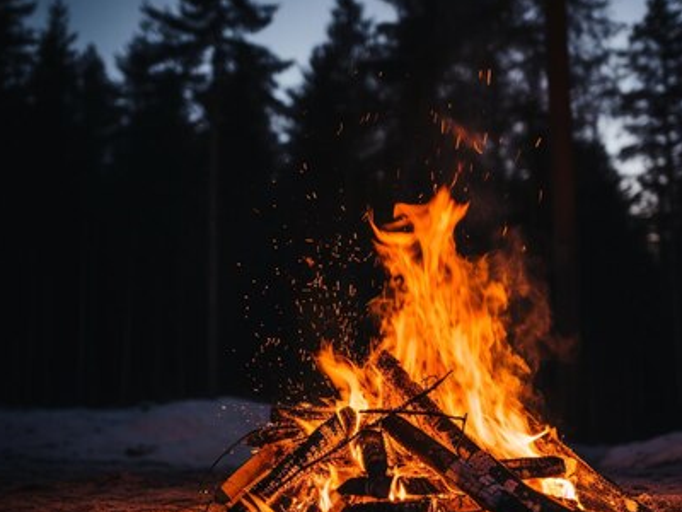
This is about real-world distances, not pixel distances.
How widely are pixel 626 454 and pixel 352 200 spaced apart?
12.8m

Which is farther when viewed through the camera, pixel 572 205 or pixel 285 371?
pixel 285 371

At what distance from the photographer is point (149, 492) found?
6.88 m

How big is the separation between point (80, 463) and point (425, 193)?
1094 centimetres

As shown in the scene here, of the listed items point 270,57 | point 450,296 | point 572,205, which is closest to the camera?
point 450,296

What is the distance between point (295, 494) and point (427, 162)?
12.6m

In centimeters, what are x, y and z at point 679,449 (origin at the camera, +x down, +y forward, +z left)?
(278, 824, -486)

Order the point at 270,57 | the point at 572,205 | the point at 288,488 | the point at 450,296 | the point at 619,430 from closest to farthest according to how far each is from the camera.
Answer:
the point at 288,488, the point at 450,296, the point at 572,205, the point at 270,57, the point at 619,430

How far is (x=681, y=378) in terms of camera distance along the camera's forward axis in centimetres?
2722

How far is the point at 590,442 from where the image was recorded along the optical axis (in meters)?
12.7

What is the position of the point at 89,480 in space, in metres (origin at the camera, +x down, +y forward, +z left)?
(2.81, 7.92, 3.12)

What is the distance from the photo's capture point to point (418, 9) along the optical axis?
66.2 ft

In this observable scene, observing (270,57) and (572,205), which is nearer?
(572,205)

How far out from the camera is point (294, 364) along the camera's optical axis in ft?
79.2

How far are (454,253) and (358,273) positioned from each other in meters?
12.4

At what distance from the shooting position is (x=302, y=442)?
5.11m

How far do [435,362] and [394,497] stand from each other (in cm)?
176

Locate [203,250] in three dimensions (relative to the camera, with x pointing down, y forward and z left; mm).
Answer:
(-327, 34264, 7441)

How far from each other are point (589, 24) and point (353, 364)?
37.5 feet

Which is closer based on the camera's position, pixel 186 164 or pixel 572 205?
pixel 572 205

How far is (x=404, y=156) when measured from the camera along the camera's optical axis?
18.1m

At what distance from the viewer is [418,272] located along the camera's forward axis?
634 centimetres

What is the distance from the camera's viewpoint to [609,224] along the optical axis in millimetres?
29982
